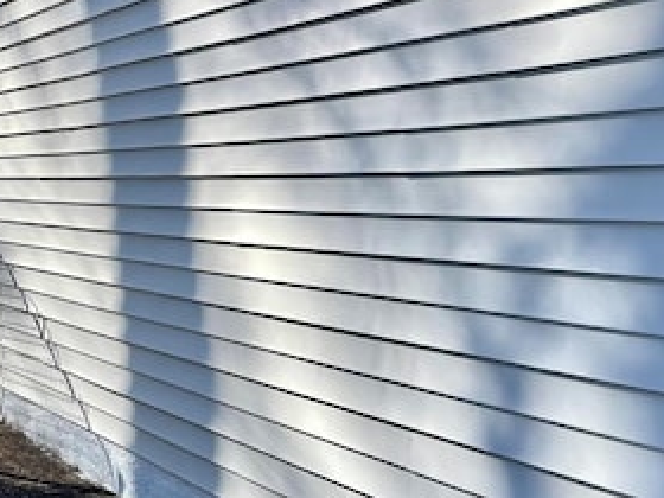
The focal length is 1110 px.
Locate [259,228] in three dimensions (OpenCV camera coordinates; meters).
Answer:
(-0.28, -0.08, 4.25)

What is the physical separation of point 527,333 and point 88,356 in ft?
11.7

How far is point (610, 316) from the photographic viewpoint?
2.66 meters

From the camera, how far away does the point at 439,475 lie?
10.8 feet

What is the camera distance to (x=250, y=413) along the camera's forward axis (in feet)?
14.4

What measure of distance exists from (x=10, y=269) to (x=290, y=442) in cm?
371

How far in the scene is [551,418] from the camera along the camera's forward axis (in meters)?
2.86

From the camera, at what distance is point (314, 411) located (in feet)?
12.9

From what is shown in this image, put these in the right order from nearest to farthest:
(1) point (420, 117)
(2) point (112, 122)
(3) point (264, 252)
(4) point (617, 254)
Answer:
(4) point (617, 254) < (1) point (420, 117) < (3) point (264, 252) < (2) point (112, 122)

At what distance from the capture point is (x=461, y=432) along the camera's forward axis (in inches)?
126

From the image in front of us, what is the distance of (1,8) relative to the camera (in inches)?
282

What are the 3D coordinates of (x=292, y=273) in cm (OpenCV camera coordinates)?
(-14, 9, 404)

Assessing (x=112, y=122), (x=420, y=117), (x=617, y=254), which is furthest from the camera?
(x=112, y=122)

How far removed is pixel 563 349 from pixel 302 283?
1355mm

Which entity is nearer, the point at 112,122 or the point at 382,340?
the point at 382,340

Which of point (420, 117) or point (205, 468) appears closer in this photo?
point (420, 117)

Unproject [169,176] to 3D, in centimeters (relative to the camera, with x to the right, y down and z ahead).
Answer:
(-73, -33, 496)

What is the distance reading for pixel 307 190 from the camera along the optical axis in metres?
3.93

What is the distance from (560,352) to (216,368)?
6.86 ft

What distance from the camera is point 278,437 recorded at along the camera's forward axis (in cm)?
417

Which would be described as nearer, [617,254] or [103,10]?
[617,254]

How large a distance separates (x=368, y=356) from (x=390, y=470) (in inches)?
14.3

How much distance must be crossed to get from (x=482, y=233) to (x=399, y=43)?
2.27 feet
